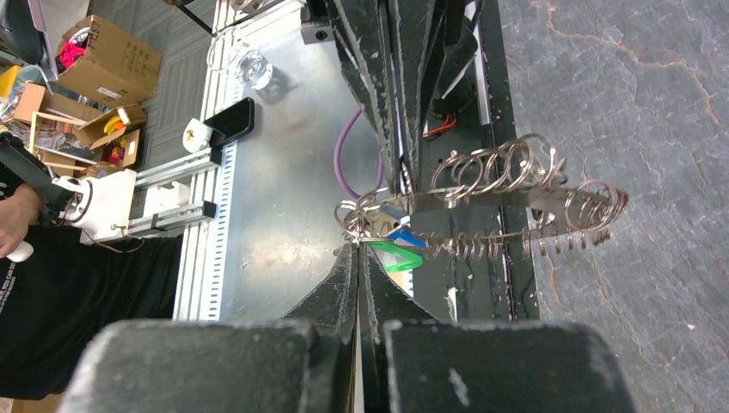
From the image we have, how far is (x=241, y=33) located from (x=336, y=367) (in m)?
0.905

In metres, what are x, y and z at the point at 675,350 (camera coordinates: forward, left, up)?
(0.334, -0.284, -0.130)

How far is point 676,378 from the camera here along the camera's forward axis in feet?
1.080

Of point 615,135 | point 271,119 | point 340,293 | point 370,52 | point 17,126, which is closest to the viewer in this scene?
point 340,293

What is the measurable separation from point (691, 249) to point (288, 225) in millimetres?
499

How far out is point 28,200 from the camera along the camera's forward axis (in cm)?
72.4

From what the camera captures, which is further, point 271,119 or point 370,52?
point 271,119

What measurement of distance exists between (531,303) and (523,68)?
0.960ft

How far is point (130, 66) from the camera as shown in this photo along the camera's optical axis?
2486 millimetres

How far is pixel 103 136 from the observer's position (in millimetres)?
2587

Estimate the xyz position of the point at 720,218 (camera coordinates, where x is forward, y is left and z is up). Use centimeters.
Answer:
(34.1, -33.2, -1.1)

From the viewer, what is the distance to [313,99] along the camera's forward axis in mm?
645

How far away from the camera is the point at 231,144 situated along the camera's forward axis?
72.2cm

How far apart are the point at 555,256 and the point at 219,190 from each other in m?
0.580

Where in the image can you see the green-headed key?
[392, 256]

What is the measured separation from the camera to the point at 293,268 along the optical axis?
57.1 centimetres

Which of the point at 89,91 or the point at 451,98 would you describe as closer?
the point at 451,98

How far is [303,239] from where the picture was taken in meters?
0.577
